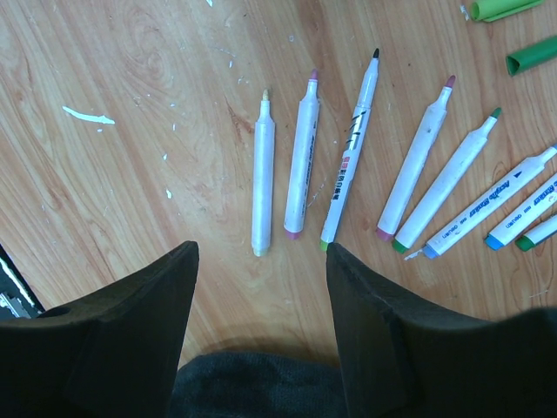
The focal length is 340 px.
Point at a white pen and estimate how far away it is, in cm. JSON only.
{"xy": [362, 112], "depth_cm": 20.9}
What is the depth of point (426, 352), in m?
0.05
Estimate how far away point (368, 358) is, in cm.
8.3
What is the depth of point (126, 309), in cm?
7.9
